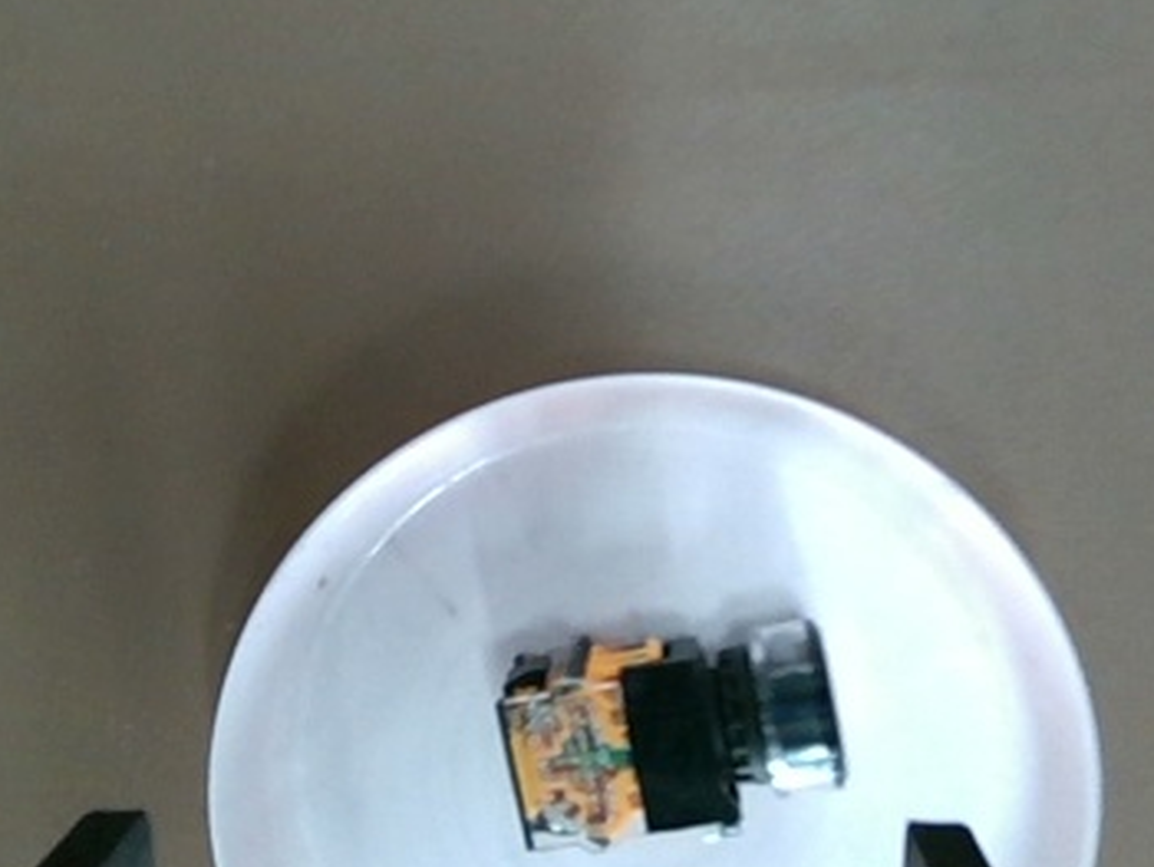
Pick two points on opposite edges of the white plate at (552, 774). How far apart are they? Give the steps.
Real size ≈ 18.5 cm
Endpoints: (212, 774), (1096, 774)
Size in pixels = 1096 - 212 = 884 px
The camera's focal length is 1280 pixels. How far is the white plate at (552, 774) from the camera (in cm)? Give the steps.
Depth = focal length * real size / size in pixels = 1280 * 18.5 / 884 = 26.8 cm
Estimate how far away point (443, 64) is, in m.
0.27
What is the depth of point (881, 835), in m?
0.28
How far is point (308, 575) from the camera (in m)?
0.27
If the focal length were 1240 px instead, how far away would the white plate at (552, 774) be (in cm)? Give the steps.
Depth = focal length * real size / size in pixels = 1240 * 18.5 / 884 = 26.0 cm
